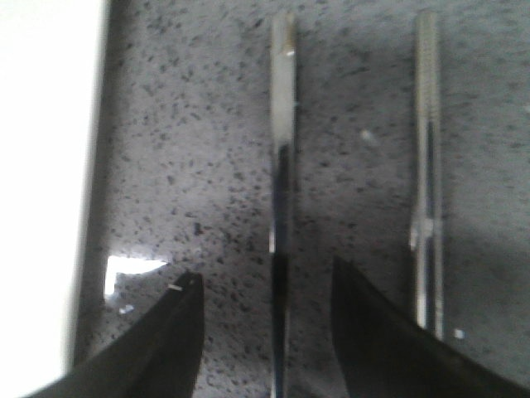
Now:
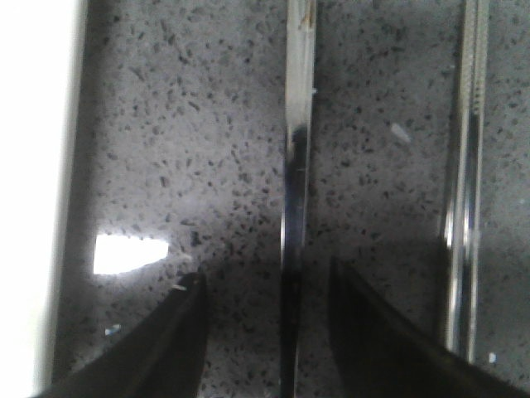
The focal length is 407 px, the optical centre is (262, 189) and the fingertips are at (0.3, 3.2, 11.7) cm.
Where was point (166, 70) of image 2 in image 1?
[172, 87]
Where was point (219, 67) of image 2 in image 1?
[215, 84]
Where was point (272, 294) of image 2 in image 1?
[265, 277]
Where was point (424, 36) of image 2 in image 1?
[385, 58]
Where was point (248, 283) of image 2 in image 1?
[243, 267]
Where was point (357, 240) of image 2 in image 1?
[336, 230]
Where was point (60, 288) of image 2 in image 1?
[82, 273]
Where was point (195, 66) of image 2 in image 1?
[196, 84]
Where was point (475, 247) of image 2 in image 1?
[439, 235]
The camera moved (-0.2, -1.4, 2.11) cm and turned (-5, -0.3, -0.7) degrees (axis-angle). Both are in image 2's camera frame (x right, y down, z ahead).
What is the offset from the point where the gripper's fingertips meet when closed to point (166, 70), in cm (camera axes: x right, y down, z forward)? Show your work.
Match in image 1: (172, 87)
Lens distortion: small
With the camera's turn undone = (172, 87) rotated by (5, 0.3, 0.7) degrees = (173, 47)
Shift in y = 47 - 70 = -23 px
Pixels from centre = 47 - 189 = -142 px
Depth = (focal length * move down - pixels from centre * move ahead) / shift = (407 * (-1.4) - (-142) * 2.11) / (-23) = (-569.8 - (-299.62)) / (-23) = -270.18 / (-23) = 11.7 cm
Right of the camera = (x - centre x) * depth / focal length = (166 - 262) * 11.7 / 407 = -2.8 cm
Down from the camera = (y - centre y) * depth / focal length = (70 - 189) * 11.7 / 407 = -3.4 cm
Offset = (right, down, depth) - fingertips = (-2.8, -3.4, 11.7) - (0.3, 3.2, 11.7) = (-3.1, -6.6, 0.0) cm
Would closing now pinch that exact spot? no
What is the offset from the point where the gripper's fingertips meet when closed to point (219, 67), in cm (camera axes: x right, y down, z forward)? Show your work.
Match in image 1: (215, 84)
Lens distortion: small
With the camera's turn undone = (215, 84) rotated by (5, 0.3, 0.7) degrees = (217, 45)
Shift in y = 45 - 67 = -22 px
Pixels from centre = 45 - 189 = -144 px
Depth = (focal length * move down - pixels from centre * move ahead) / shift = (407 * (-1.4) - (-144) * 2.11) / (-22) = (-569.8 - (-303.84)) / (-22) = -265.96 / (-22) = 12.1 cm
Right of the camera = (x - centre x) * depth / focal length = (219 - 262) * 12.1 / 407 = -1.3 cm
Down from the camera = (y - centre y) * depth / focal length = (67 - 189) * 12.1 / 407 = -3.6 cm
Offset = (right, down, depth) - fingertips = (-1.3, -3.6, 12.1) - (0.3, 3.2, 11.7) = (-1.6, -6.8, 0.4) cm
Would closing now pinch that exact spot? no
